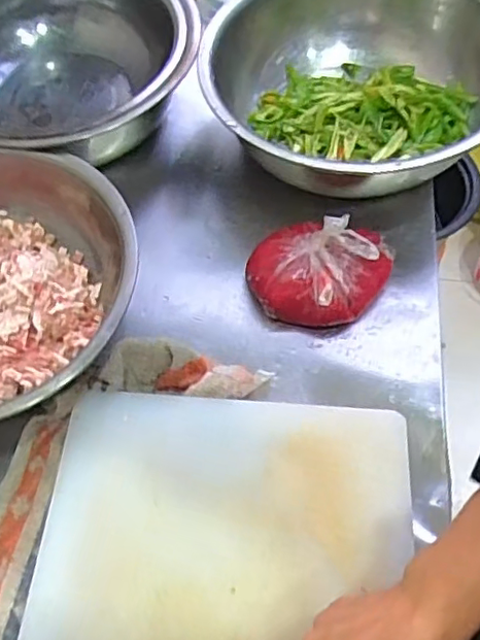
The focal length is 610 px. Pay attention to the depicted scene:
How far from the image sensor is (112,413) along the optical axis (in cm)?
59.4

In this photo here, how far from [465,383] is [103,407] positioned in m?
1.14

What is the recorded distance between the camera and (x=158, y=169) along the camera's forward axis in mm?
800

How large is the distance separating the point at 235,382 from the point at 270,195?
10.53 inches

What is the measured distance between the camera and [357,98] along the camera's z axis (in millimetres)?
773

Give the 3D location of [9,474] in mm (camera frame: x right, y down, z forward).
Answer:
(-224, 150, 576)

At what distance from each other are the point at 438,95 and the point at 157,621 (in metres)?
0.68

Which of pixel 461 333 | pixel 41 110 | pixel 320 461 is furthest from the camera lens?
pixel 461 333

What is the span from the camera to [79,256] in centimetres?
71.1

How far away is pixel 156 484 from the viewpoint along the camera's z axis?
551mm

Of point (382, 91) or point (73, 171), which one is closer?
point (73, 171)

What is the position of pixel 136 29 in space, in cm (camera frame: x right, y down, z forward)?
(-14.7, -40.9, 85.5)

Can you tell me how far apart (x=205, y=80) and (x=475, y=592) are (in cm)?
58.2

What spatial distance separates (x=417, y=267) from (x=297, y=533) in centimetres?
35.6

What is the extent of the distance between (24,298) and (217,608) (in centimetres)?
36.0

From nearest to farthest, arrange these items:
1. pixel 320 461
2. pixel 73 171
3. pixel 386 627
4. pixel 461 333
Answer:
1. pixel 386 627
2. pixel 320 461
3. pixel 73 171
4. pixel 461 333

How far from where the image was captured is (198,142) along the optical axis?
0.83 metres

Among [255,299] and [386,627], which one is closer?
[386,627]

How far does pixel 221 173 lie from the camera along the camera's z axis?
800 millimetres

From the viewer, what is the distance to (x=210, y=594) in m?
0.51

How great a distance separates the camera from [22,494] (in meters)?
0.56

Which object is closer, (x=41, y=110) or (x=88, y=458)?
(x=88, y=458)

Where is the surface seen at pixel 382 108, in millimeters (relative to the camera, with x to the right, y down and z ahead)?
(172, -257, 770)
